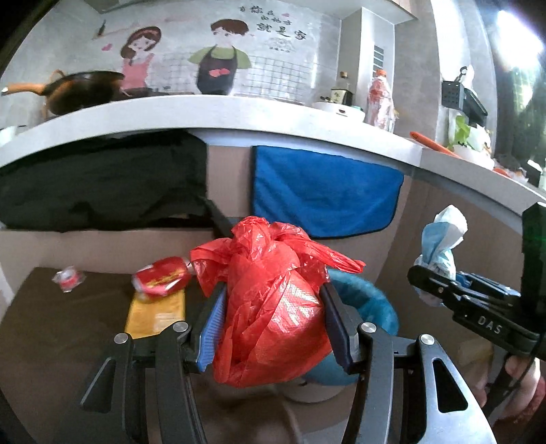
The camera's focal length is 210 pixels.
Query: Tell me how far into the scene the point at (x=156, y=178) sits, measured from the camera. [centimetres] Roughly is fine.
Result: 30 cm
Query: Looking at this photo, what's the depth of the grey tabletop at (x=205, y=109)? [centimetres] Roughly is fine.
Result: 26 cm
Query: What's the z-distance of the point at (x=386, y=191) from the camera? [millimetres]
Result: 425 mm
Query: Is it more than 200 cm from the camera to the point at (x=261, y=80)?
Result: no
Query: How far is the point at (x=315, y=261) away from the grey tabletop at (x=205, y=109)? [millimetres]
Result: 271 mm
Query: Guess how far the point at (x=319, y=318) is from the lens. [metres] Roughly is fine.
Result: 0.10 m
